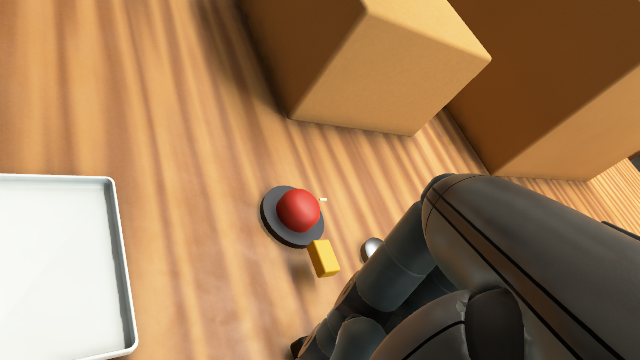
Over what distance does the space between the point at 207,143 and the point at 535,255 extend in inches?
20.42

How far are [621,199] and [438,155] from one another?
0.974 meters

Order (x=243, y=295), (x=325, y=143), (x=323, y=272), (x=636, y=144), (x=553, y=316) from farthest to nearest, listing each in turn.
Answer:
(x=636, y=144) > (x=325, y=143) > (x=323, y=272) > (x=243, y=295) > (x=553, y=316)

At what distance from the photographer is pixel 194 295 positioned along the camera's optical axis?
42.7cm

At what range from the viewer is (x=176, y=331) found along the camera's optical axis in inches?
15.61

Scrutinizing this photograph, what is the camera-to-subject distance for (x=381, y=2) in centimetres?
59.2

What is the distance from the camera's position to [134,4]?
0.650 m

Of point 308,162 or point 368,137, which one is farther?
point 368,137

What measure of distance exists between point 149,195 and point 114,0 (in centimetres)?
34.9

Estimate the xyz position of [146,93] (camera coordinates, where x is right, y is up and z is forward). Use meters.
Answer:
(-0.228, 0.113, 0.554)

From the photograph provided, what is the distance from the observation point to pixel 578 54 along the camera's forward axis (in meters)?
0.844

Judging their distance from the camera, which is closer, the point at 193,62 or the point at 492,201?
the point at 492,201

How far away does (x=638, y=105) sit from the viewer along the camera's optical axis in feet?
3.072

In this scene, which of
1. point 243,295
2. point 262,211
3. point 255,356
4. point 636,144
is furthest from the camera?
point 636,144

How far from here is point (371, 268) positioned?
15.7cm

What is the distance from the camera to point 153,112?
541 millimetres

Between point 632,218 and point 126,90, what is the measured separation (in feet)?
5.129

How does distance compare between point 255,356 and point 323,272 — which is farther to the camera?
point 323,272

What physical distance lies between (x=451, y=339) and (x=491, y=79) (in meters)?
1.015

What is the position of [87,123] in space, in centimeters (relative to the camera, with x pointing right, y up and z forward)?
(-26.3, 6.4, 47.8)

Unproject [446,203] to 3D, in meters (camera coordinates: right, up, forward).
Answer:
(0.036, -0.007, 0.121)

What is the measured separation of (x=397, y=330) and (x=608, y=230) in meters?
0.048

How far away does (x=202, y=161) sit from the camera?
0.537 m
